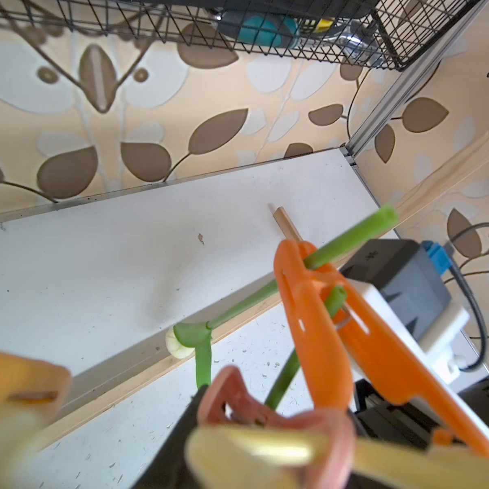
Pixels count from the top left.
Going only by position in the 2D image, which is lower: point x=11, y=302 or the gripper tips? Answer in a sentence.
In the 2D image, the gripper tips appear lower than point x=11, y=302.

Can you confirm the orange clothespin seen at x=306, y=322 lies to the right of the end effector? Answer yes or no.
Yes.

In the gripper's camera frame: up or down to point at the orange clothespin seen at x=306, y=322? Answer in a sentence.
I'd say up.

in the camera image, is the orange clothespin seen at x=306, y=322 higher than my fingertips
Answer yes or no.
Yes.

